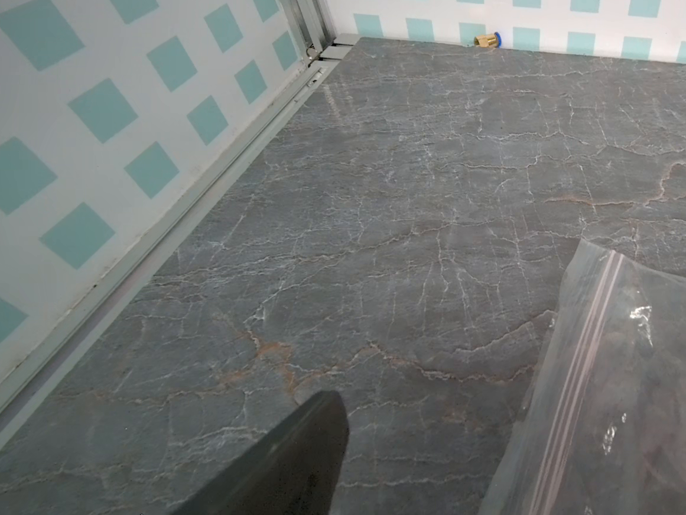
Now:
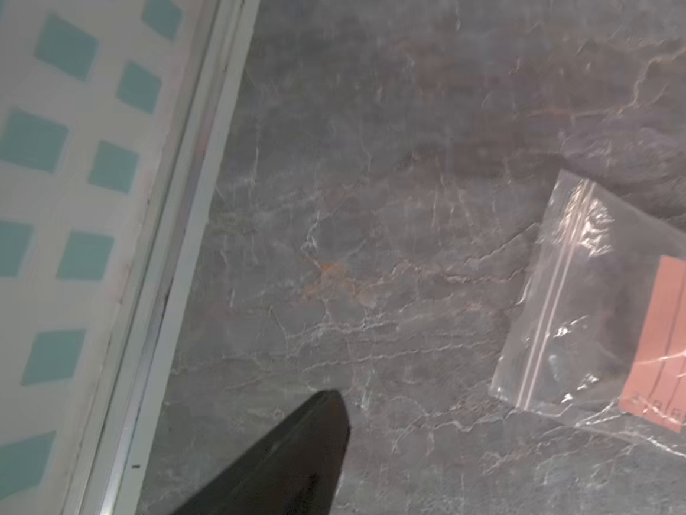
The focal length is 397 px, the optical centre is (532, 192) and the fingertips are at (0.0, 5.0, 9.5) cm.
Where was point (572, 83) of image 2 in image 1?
[593, 177]
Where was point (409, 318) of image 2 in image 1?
[358, 429]
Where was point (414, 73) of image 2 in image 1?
[430, 161]
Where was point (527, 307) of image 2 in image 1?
[533, 407]
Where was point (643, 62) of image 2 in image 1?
[666, 164]
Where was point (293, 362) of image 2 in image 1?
[161, 487]
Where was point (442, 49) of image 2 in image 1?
[462, 145]
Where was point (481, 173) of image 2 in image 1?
[487, 252]
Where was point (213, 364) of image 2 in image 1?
[37, 482]
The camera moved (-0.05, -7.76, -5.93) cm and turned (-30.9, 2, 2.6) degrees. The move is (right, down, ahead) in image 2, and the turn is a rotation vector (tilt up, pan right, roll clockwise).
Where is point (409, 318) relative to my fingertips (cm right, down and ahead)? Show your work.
Match in image 1: (358, 429)
Lens distortion: small
Corrected for the turn = (358, 429) rotated by (30.9, -2, -2.6) degrees = (373, 200)
Shift in y = 200 - 318 = -118 px
Pixels from centre = 200 - 192 = 8 px
Depth = (focal length * move down - pixels from centre * move ahead) / shift = (397 * (-7.76) - 8 * (-5.93)) / (-118) = (-3080.72 - (-47.44)) / (-118) = -3033.28 / (-118) = 25.7 cm
Right of the camera: about -8.0 cm
Down from the camera: about 7.7 cm
From the fingertips = (right, down, depth) - fingertips = (-8.0, 7.7, 25.7) - (0.0, 5.0, 9.5) = (-8.0, 2.7, 16.2) cm
Between the fingers? no
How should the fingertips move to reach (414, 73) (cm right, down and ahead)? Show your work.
Match in image 1: (430, 161)
Lens distortion: small
Corrected for the turn = (430, 161) rotated by (30.9, -2, -2.6) degrees = (383, -85)
Shift in y = -85 - 73 = -158 px
Pixels from centre = -85 - 192 = -277 px
Depth = (focal length * move down - pixels from centre * move ahead) / shift = (397 * (-7.76) - (-277) * (-5.93)) / (-158) = (-3080.72 - 1642.61) / (-158) = -4723.33 / (-158) = 29.9 cm
Right of the camera: about -9.0 cm
Down from the camera: about -8.4 cm
From the fingertips = (right, down, depth) - fingertips = (-9.0, -8.4, 29.9) - (0.0, 5.0, 9.5) = (-9.0, -13.4, 20.4) cm
Between the fingers? no
